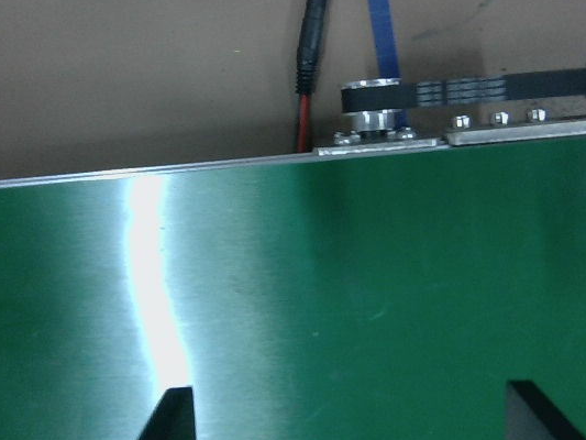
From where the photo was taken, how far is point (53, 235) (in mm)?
220

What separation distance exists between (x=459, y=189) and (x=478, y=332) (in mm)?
61

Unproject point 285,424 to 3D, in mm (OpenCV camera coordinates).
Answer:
(-3, 91, 229)

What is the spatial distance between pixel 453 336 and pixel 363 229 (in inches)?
2.34

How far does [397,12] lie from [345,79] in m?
0.041

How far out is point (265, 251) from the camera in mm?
212

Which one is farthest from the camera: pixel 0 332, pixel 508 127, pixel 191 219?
pixel 0 332

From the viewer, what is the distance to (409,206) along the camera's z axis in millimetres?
201

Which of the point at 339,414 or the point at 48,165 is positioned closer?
the point at 339,414

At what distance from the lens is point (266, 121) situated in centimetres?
26.4

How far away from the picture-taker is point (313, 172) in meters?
0.202

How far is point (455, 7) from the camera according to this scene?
0.243 metres

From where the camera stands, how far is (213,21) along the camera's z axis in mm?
256

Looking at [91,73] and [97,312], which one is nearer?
[97,312]

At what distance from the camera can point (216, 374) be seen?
0.227 meters

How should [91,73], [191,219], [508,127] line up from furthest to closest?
[91,73], [191,219], [508,127]

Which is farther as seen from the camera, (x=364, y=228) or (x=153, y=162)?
(x=153, y=162)

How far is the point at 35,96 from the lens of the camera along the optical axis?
0.895ft

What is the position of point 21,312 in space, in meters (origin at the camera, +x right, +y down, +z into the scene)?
(-0.120, 0.041, 0.230)

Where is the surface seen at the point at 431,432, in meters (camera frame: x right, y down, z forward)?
(0.060, 0.092, 0.222)

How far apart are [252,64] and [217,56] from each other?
0.061 feet

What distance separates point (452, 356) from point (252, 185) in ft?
0.362
